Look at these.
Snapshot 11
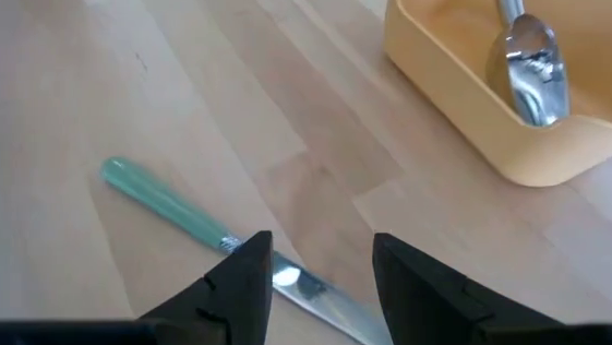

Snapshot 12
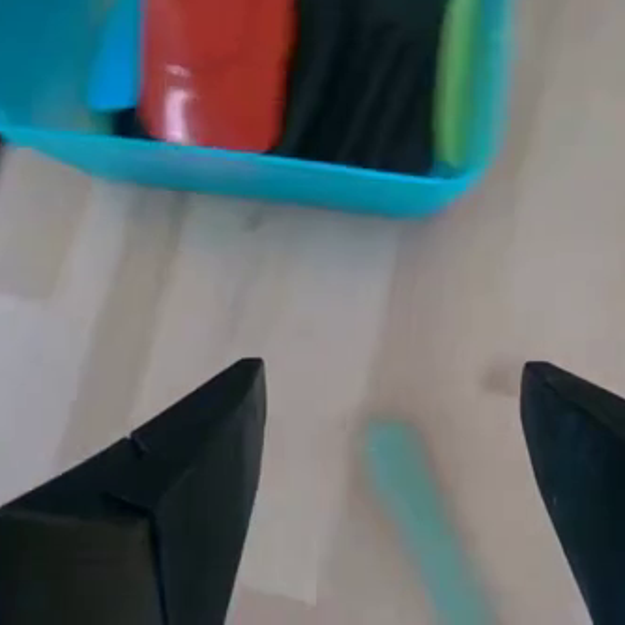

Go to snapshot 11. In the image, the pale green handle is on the left.
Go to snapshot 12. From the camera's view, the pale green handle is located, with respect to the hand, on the right.
